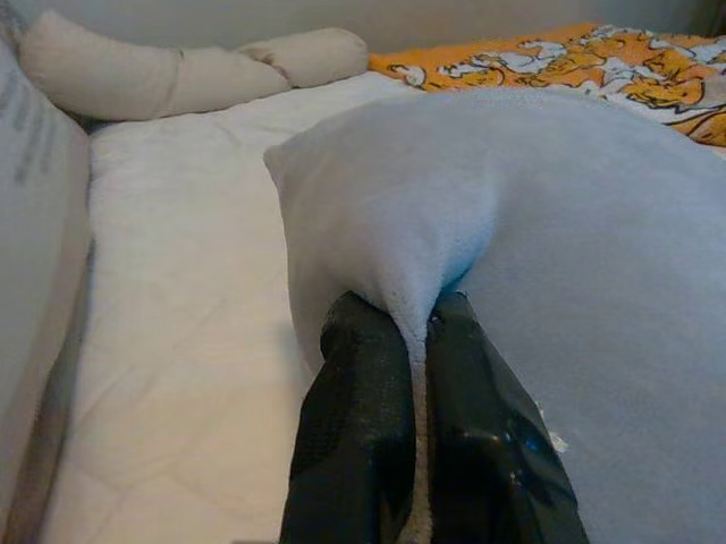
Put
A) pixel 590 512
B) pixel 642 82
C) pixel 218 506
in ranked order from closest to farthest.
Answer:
1. pixel 590 512
2. pixel 218 506
3. pixel 642 82

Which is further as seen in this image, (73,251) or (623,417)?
(73,251)

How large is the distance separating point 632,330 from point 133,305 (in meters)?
0.494

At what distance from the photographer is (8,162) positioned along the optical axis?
0.428m

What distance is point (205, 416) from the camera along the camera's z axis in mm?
371

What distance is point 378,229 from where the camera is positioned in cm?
9.2

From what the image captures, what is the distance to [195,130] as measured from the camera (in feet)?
2.930

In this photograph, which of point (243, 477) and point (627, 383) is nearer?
point (627, 383)

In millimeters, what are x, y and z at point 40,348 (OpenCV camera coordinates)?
(-242, 56, 338)

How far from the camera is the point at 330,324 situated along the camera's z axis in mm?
81

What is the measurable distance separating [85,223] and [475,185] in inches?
22.82

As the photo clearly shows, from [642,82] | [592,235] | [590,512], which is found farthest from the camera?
[642,82]

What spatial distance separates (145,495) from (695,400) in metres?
0.348

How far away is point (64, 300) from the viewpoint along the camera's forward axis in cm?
40.5

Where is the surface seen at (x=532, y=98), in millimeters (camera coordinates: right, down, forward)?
(63, -66, 175)

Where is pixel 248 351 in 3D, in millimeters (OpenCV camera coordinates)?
(-109, 74, 426)

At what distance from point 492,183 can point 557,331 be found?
0.043 metres

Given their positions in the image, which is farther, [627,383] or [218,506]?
[218,506]

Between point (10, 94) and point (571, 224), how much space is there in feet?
2.183

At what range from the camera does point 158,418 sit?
0.371 metres

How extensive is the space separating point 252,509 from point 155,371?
0.166 m

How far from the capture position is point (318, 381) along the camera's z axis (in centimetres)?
7.2

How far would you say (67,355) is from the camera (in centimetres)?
40.3
